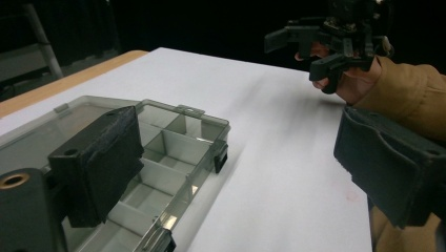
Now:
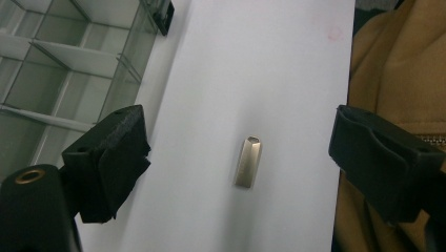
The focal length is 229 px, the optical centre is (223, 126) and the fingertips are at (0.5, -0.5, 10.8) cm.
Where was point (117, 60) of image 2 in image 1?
[185, 178]
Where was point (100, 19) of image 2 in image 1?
[174, 154]
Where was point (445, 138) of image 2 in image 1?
out of view
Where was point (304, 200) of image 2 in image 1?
out of view
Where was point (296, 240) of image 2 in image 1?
out of view
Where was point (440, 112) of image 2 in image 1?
out of view
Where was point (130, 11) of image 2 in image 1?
[199, 152]
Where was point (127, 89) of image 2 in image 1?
[181, 204]
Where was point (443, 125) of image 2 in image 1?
out of view
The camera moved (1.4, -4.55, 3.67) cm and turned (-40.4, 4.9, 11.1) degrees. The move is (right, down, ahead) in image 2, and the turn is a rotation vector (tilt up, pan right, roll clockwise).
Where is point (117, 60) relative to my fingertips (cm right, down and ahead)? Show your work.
Same point in image 1: (185, 178)
Lens distortion: small
With the camera's turn undone = (185, 178) rotated by (40.4, -4.9, -11.1) degrees = (154, 17)
Parallax in y = 17 - 60 = -43 px
Pixels from centre = 17 - 126 = -109 px
Depth = (focal length * move down - pixels from centre * move ahead) / parallax = (229 * (-4.55) - (-109) * 3.67) / (-43) = (-1041.95 - (-400.03)) / (-43) = -641.92 / (-43) = 14.9 cm
Right of the camera = (x - centre x) * depth / focal length = (117 - 223) * 14.9 / 229 = -6.9 cm
Down from the camera = (y - centre y) * depth / focal length = (60 - 126) * 14.9 / 229 = -4.3 cm
From the fingertips = (right, down, depth) - fingertips = (-6.9, -4.3, 14.9) - (0.5, -0.5, 10.8) = (-7.4, -3.8, 4.1) cm
Would the fingertips close on that exact spot? no
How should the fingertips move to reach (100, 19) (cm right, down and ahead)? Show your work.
Same point in image 1: (174, 154)
Lens distortion: small, but there's too little parallax to triangulate reliably
Depth by eye ~ 19.5 cm
Right of the camera ~ -10.6 cm
Down from the camera ~ -9.2 cm
From the fingertips = (right, down, depth) - fingertips = (-10.6, -9.2, 19.5) - (0.5, -0.5, 10.8) = (-11.1, -8.7, 8.7) cm
Would the fingertips close on that exact spot? no
